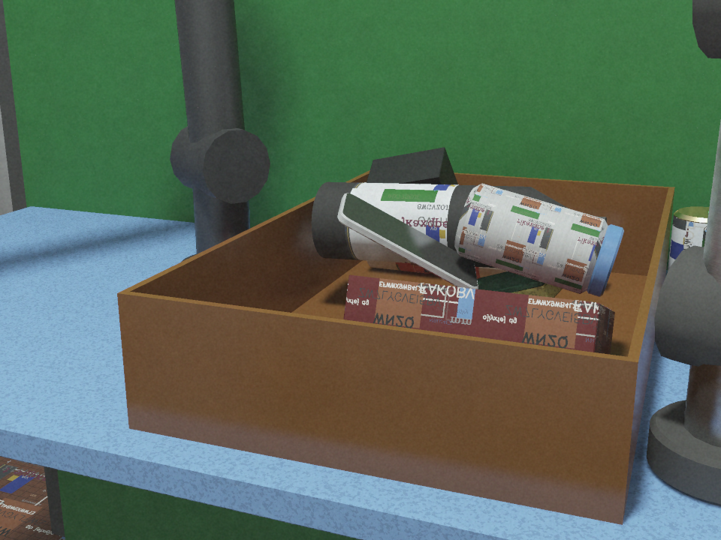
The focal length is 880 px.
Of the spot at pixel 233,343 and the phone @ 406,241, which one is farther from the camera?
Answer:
phone @ 406,241
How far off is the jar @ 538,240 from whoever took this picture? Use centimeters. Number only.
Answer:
80.0
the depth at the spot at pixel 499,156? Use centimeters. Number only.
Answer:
121.5
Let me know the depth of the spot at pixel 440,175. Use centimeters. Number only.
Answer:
104.9
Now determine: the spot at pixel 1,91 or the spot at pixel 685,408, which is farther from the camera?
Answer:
spot at pixel 1,91
